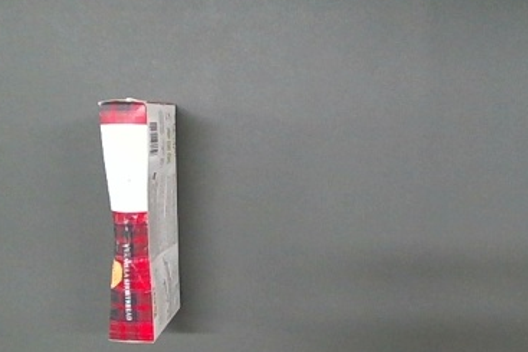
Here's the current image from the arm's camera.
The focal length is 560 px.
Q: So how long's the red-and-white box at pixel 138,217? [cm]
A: 20.8 centimetres end to end.
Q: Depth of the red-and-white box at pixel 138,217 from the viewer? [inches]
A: Roughly 17.7 inches.
